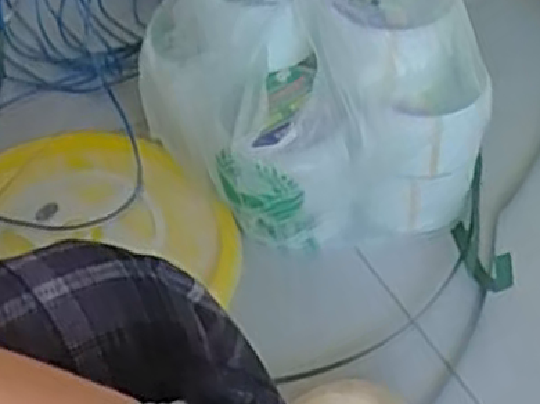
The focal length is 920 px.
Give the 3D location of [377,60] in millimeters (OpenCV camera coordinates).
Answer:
(102, -135, 869)

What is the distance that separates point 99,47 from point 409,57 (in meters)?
0.478

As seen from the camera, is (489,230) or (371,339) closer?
(371,339)

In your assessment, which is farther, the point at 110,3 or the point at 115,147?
the point at 110,3

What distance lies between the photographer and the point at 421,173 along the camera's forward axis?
0.935 meters

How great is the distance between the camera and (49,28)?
1.256m

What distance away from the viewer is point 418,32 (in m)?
0.872

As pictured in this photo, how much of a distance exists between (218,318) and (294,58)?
533 mm

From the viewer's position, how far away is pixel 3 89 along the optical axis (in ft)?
3.884

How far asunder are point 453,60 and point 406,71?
0.053m

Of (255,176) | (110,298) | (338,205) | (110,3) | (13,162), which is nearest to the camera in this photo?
(110,298)

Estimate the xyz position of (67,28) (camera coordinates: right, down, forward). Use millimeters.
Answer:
(-272, -233, 1249)

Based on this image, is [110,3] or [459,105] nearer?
[459,105]

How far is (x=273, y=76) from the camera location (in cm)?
92.9

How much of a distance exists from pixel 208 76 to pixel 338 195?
184 mm

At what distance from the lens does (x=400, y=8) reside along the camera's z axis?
887 millimetres

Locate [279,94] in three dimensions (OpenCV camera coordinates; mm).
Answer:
(9, -105, 903)

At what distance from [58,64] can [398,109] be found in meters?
0.543

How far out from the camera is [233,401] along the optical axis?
27.8 cm

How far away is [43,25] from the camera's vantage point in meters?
1.253

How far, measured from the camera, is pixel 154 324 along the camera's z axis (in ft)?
1.200

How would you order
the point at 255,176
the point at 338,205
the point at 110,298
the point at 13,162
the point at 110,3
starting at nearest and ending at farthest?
the point at 110,298 → the point at 255,176 → the point at 338,205 → the point at 13,162 → the point at 110,3

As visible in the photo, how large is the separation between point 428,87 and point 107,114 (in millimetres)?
425
